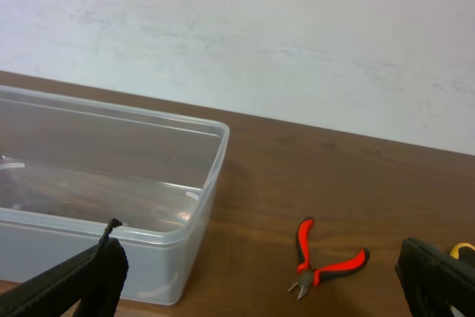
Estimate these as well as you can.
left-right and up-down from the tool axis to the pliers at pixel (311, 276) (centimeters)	5.3 to the right; 16.1 down
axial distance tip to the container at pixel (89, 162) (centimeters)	26.2
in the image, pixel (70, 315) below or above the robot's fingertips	below
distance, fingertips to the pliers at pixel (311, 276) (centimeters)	22.1
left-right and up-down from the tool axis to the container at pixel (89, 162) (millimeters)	225 to the left; 90 down
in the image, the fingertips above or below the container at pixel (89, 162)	below
